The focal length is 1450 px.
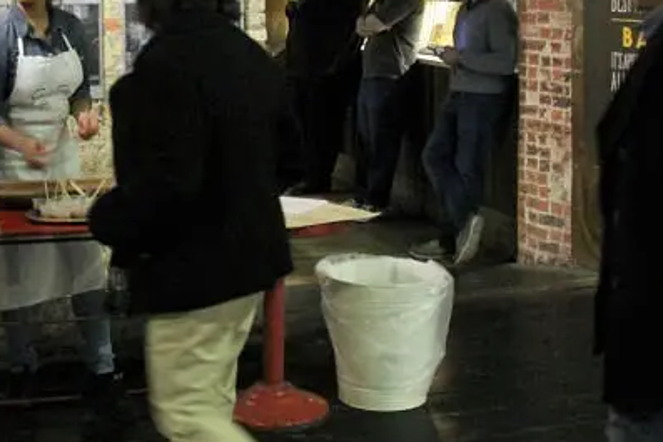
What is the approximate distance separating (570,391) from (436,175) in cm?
243

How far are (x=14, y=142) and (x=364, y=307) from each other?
138 centimetres

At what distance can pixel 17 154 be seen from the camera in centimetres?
533

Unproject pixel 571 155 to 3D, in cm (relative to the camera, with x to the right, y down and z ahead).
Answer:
(123, -34, 765)

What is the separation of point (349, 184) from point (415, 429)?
5.19m

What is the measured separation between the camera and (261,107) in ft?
12.0

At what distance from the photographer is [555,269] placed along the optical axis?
773 cm

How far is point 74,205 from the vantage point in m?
4.70

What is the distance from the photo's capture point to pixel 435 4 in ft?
32.0

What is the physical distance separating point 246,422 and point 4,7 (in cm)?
192

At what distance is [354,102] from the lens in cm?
1010

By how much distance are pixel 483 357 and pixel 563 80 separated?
2.04 m

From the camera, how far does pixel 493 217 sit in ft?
27.5

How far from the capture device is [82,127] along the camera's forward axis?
5.33 metres

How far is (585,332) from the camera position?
6.56 metres

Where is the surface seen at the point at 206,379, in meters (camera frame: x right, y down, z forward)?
(-0.32, 0.40, 3.72)

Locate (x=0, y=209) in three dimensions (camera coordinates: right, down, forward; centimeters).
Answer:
(-113, -4, 491)

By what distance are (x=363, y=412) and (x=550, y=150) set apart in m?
2.81
